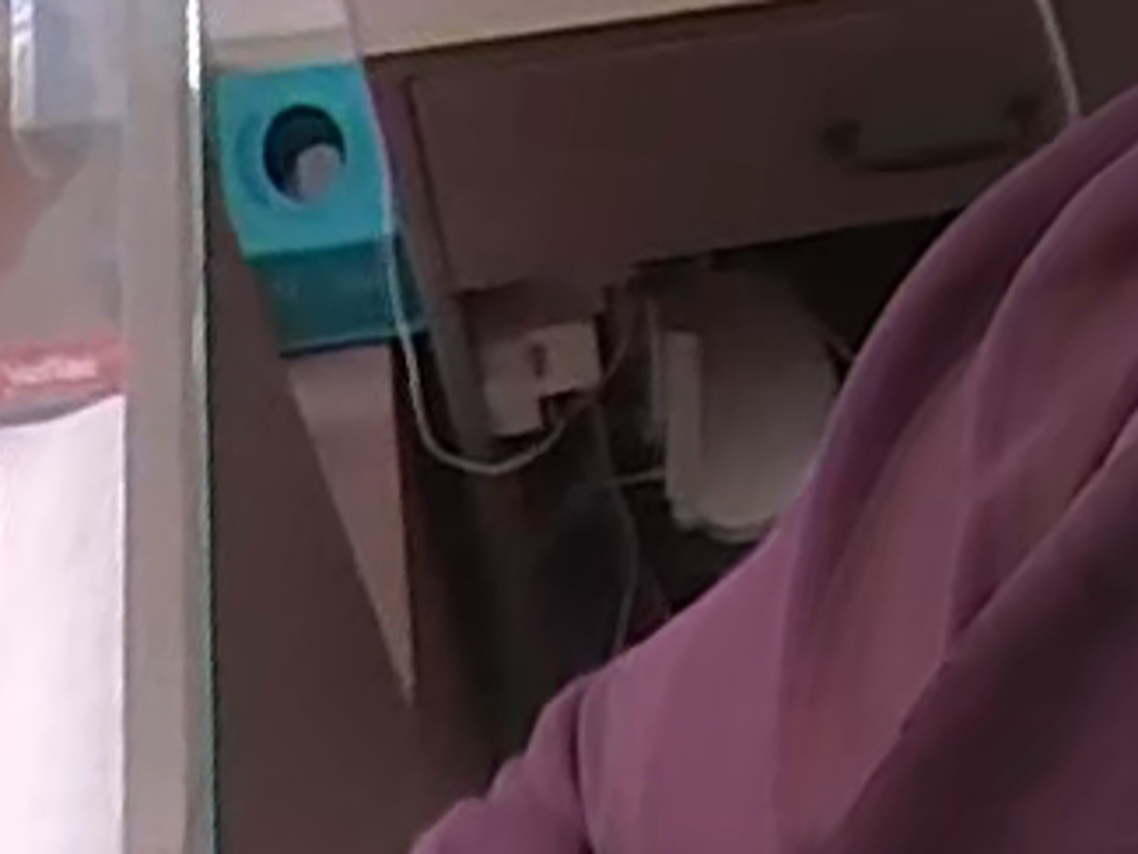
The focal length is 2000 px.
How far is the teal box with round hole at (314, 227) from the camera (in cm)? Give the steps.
Edge pixels: (278, 68), (346, 350)
Actual size ≈ 16.9 cm
Size in the image = sqrt((346 - 278)^2 + (350 - 68)^2) = 290 px
Depth = focal length * actual size / size in the image = 2000 * 16.9 / 290 = 116.6 cm
